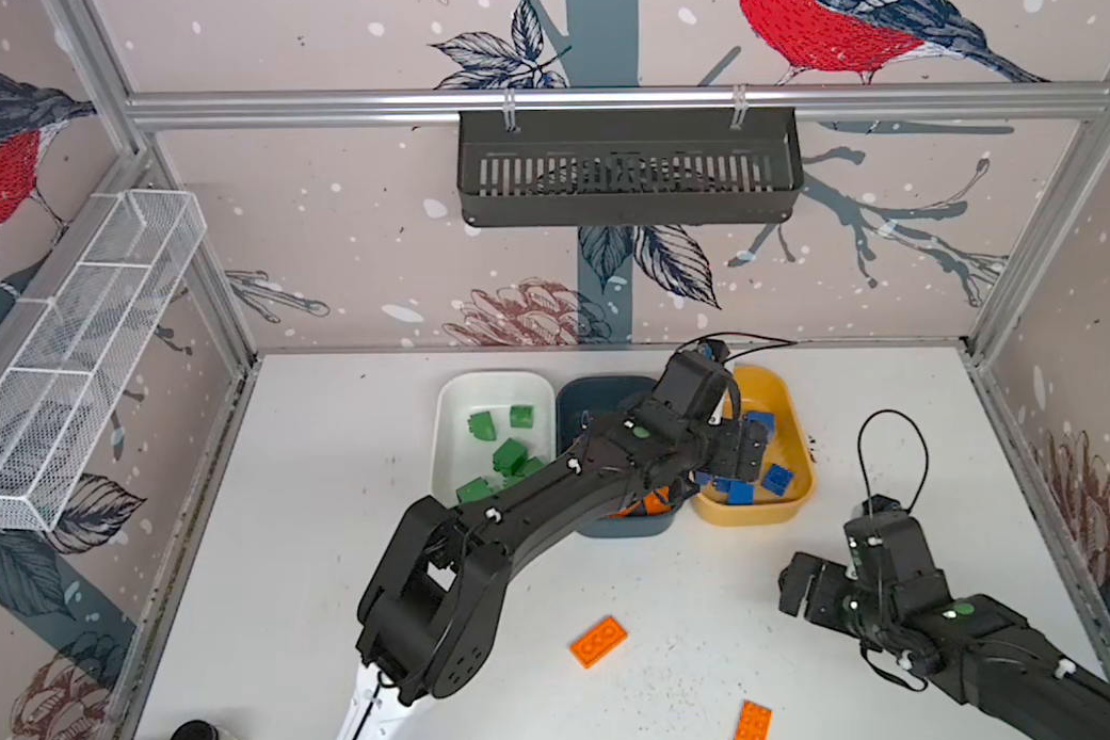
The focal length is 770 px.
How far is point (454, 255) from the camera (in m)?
1.158
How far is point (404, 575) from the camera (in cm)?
57.6
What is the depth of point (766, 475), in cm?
104.2
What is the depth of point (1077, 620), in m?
0.950
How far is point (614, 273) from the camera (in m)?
1.182
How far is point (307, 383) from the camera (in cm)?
121.3
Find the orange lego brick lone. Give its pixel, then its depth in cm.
(754, 722), 85.6 cm
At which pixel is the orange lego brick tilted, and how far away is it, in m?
(606, 636), 0.920 m
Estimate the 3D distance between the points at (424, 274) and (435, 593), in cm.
69.5
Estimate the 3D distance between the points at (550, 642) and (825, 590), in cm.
32.3
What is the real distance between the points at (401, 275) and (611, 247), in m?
0.321
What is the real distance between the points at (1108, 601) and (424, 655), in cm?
90.5
